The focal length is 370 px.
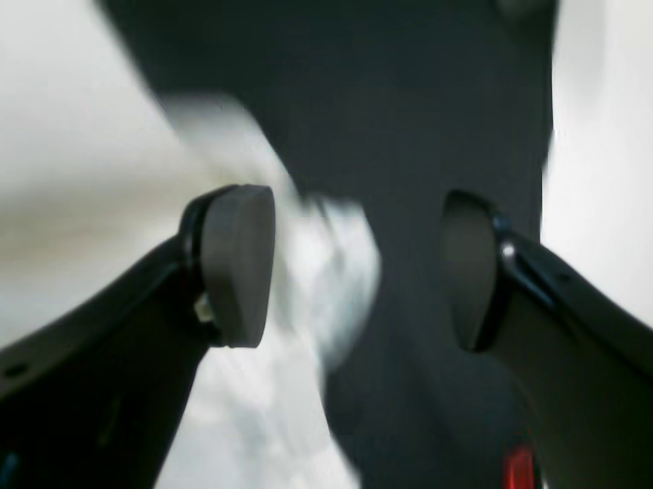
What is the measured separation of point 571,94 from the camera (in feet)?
0.989

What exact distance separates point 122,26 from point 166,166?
6.0cm

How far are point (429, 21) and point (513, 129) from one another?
0.335 feet

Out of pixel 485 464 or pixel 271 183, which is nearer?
pixel 271 183

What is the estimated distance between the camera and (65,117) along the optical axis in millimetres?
158

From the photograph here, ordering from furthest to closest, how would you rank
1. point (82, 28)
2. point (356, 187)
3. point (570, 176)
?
point (570, 176)
point (356, 187)
point (82, 28)

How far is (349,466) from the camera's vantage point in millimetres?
222

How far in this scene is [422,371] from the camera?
242 millimetres

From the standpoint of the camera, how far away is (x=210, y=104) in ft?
0.595

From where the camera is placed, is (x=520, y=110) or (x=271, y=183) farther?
(x=520, y=110)

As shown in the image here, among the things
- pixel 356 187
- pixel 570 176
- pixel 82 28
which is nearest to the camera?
pixel 82 28

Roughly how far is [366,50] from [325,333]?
0.165 meters

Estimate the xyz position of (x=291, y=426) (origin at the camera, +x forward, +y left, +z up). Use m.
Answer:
(0.206, 0.019, -0.100)

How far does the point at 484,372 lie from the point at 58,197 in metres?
0.274

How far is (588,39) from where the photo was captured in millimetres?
308

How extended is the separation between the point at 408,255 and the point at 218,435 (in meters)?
0.145

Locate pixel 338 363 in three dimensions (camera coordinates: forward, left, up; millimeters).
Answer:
(217, -7, -69)

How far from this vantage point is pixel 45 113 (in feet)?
0.509

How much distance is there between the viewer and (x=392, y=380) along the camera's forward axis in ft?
0.764

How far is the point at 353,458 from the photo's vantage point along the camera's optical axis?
0.732 ft

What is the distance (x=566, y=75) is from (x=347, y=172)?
9.05 inches

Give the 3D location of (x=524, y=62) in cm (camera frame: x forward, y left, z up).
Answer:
(27.4, -15.2, 13.9)
